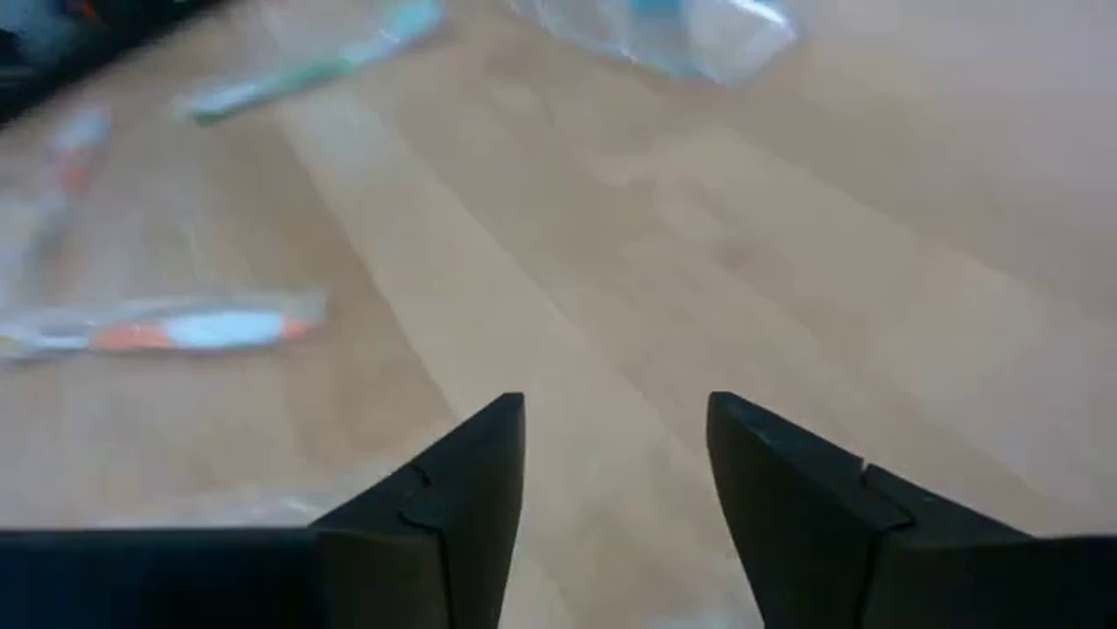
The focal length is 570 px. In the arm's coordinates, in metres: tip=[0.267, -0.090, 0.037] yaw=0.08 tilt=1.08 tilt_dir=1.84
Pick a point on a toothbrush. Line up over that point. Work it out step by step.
Toothbrush: at (297, 77)
Where the gripper would land: (660, 499)
Offset right in the image ≈ -0.202 m
Offset up in the image ≈ 0.298 m
Image right, in the arm's axes = (cos(yaw), sin(yaw)) = (cos(0.08), sin(0.08)) = (0.997, 0.080)
Image up, in the arm's axes = (-sin(yaw), cos(yaw)) = (-0.080, 0.997)
Move = offset right · image right + offset up · image up = -0.202 · (0.997, 0.080) + 0.298 · (-0.080, 0.997) = (-0.225, 0.281) m
Target = tip + move = (0.267, -0.090) + (-0.225, 0.281) = (0.042, 0.191) m
Length of the move = √((-0.225)² + 0.281²) = 0.360 m
Lined up already (within 0.02 m)? 0.360 ≥ 0.02, so no
